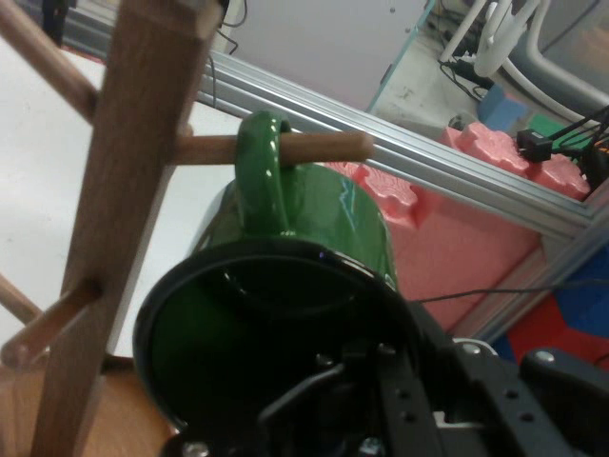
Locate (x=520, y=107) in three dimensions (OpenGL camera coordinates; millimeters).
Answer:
(1035, 582, -2796)

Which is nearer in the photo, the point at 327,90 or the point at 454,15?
the point at 327,90

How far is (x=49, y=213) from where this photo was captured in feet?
1.742

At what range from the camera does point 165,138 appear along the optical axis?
16.5 centimetres

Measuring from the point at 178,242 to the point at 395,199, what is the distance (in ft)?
2.424

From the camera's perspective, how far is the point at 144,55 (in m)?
0.148

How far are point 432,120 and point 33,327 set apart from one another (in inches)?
105.58

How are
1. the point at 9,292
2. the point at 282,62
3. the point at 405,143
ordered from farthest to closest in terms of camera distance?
the point at 282,62, the point at 405,143, the point at 9,292

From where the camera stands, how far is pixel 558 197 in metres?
1.143

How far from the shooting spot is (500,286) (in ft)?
4.463

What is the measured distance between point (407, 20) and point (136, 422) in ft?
3.042

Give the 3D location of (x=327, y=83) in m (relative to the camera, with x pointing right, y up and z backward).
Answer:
(0.047, 0.300, -1.194)

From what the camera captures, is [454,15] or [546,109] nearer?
[546,109]

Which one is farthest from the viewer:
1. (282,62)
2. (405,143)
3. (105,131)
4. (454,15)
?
(454,15)

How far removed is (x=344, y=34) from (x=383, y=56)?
0.092 metres

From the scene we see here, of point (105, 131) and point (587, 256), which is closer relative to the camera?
point (105, 131)

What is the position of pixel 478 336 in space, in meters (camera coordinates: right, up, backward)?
(0.422, -0.266, -1.414)

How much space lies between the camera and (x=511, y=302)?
1326 mm

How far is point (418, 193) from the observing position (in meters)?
1.262

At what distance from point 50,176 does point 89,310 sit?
383 millimetres

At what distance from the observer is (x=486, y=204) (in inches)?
43.59

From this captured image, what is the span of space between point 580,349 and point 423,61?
2294mm

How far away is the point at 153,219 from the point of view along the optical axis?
20.1 centimetres
